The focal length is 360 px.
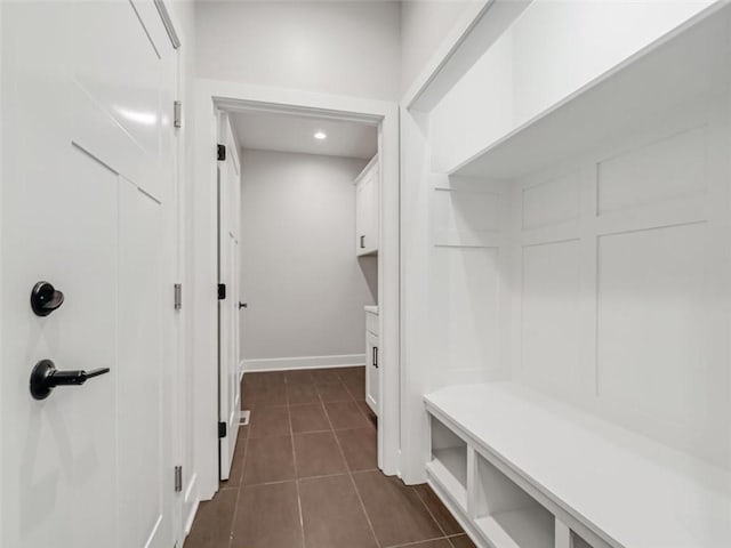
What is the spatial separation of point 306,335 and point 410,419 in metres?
2.64

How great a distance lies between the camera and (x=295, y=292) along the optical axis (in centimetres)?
438

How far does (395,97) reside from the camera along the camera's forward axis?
2.06 metres

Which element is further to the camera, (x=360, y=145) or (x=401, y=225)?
(x=360, y=145)

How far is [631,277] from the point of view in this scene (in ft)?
4.71

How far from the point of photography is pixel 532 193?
1.97 m

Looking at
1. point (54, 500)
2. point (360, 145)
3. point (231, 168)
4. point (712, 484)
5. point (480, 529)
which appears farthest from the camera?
point (360, 145)

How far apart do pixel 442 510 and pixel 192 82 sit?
2351 mm

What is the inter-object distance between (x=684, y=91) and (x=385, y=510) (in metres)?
2.00

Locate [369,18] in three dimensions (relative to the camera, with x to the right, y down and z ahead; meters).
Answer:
(0.02, -1.44, 2.04)

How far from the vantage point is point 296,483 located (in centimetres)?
193

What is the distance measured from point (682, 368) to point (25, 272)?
5.95 feet

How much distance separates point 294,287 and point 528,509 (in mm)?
3356

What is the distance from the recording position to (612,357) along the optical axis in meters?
1.50

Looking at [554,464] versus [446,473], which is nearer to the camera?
[554,464]

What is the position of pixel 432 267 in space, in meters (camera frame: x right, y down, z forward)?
(0.36, -0.03, 1.97)

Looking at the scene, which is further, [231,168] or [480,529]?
[231,168]

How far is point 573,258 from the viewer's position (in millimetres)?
1709

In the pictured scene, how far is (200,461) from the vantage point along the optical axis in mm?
1798

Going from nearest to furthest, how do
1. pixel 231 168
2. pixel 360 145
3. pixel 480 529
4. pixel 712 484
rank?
pixel 712 484
pixel 480 529
pixel 231 168
pixel 360 145

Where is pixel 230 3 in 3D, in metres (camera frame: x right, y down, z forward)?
(-0.69, -1.38, 1.84)

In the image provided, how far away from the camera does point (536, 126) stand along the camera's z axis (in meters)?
1.41

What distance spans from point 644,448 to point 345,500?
1.29 meters
